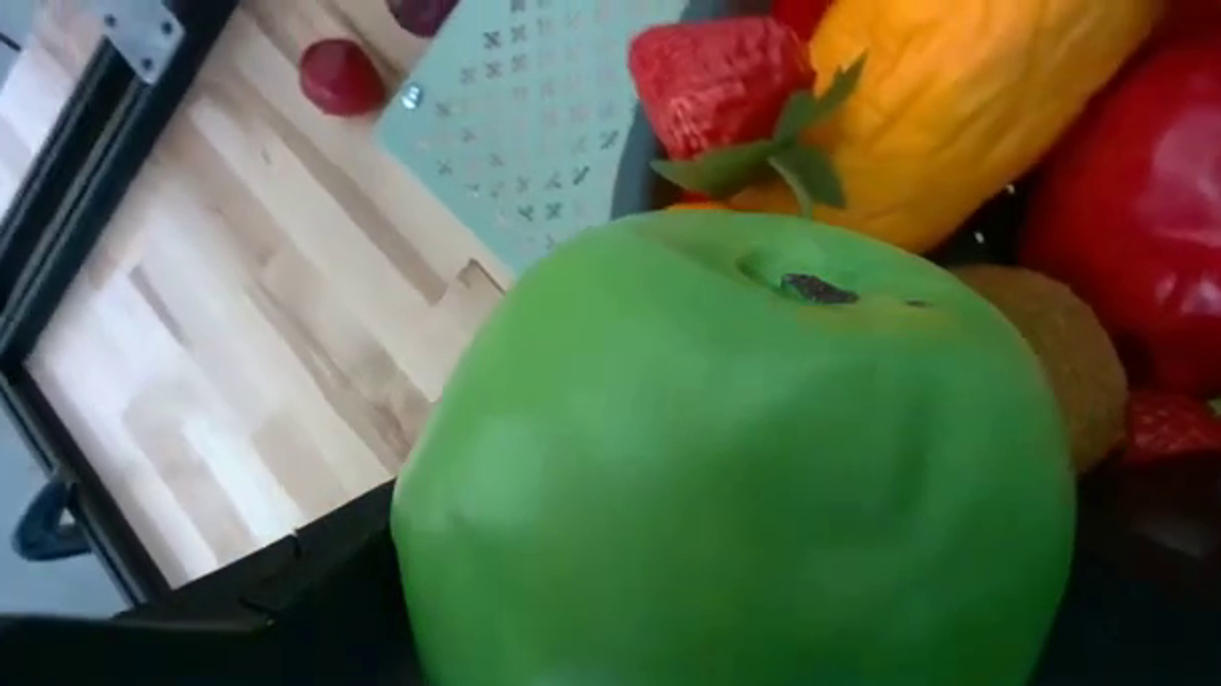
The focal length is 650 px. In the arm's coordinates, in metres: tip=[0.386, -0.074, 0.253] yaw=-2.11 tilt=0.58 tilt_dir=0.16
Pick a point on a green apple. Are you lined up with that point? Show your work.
Green apple: at (735, 463)
Going straight down, the gripper lands at: (701, 481)
Offset right in the picture ≈ 0.018 m
Offset up in the picture ≈ 0.005 m
Picture right, in the arm's axes = (cos(yaw), sin(yaw)) = (cos(-2.11), sin(-2.11)) = (-0.513, -0.858)
Picture up, in the arm's axes = (-sin(yaw), cos(yaw)) = (0.858, -0.513)
Move = offset right * picture right + offset up * picture up = 0.018 * (-0.513, -0.858) + 0.005 * (0.858, -0.513) = (-0.005, -0.018) m
Goal = tip + move = (0.386, -0.074) + (-0.005, -0.018) = (0.381, -0.092) m
Distance to move = sqrt((-0.005)^2 + (-0.018)^2) = 0.019 m
Lined up (within 0.02 m)? 0.019 < 0.02, so yes
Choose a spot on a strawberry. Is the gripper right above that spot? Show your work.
Strawberry: at (727, 79)
Going straight down, the gripper lands at: (701, 481)
Offset right in the picture ≈ 0.007 m
Offset up in the picture ≈ 0.067 m
Picture right, in the arm's axes = (cos(yaw), sin(yaw)) = (cos(-2.11), sin(-2.11)) = (-0.513, -0.858)
Picture up, in the arm's axes = (-sin(yaw), cos(yaw)) = (0.858, -0.513)
Move = offset right * picture right + offset up * picture up = 0.007 * (-0.513, -0.858) + 0.067 * (0.858, -0.513) = (0.054, -0.040) m
Goal = tip + move = (0.386, -0.074) + (0.054, -0.040) = (0.440, -0.114) m
Distance to move = sqrt(0.054^2 + (-0.040)^2) = 0.067 m
Lined up (within 0.02 m)? 0.067 >= 0.02, so no
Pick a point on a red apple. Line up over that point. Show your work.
Red apple: at (1179, 202)
Going straight down, the gripper lands at: (701, 481)
Offset right in the picture ≈ 0.078 m
Offset up in the picture ≈ 0.048 m
Picture right, in the arm's axes = (cos(yaw), sin(yaw)) = (cos(-2.11), sin(-2.11)) = (-0.513, -0.858)
Picture up, in the arm's axes = (-sin(yaw), cos(yaw)) = (0.858, -0.513)
Move = offset right * picture right + offset up * picture up = 0.078 * (-0.513, -0.858) + 0.048 * (0.858, -0.513) = (0.001, -0.092) m
Goal = tip + move = (0.386, -0.074) + (0.001, -0.092) = (0.387, -0.166) m
Distance to move = sqrt(0.001^2 + (-0.092)^2) = 0.092 m
Already lined up (within 0.02 m)? 0.092 >= 0.02, so no
